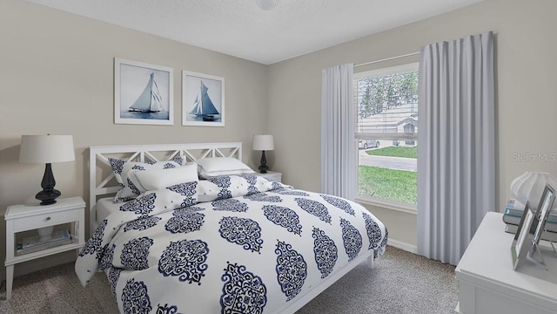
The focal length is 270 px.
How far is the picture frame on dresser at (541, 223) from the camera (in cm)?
104.1
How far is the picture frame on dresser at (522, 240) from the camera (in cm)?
104.2
